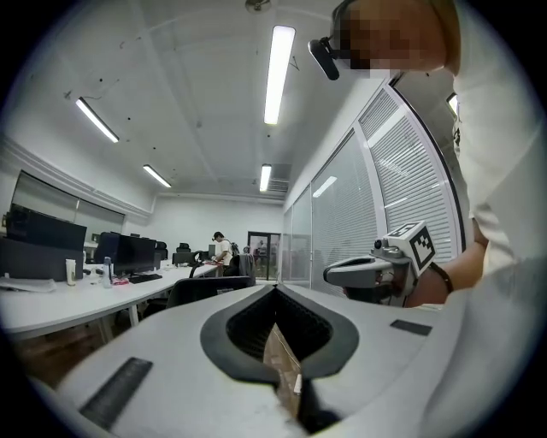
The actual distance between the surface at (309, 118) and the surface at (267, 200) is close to 2.88 m.
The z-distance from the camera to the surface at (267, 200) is 4.50 m.
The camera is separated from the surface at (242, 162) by 3.61 m.
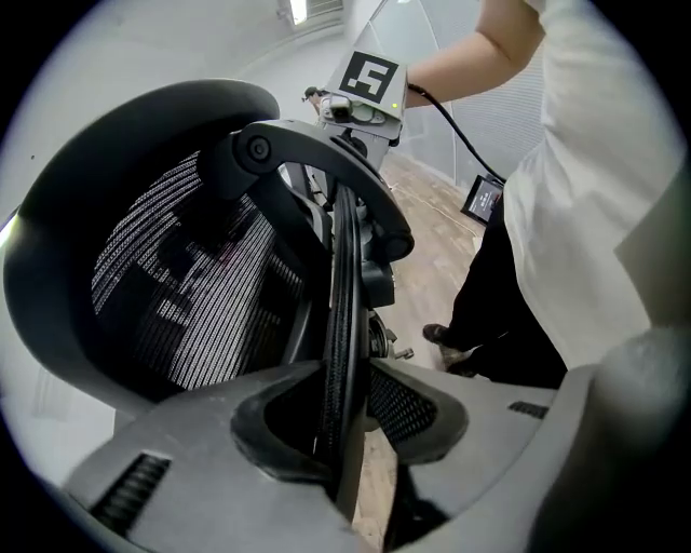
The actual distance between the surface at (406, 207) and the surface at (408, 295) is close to 1.14 m.
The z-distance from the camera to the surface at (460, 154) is 1.29 m.
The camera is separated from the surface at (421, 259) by 1.30 m.
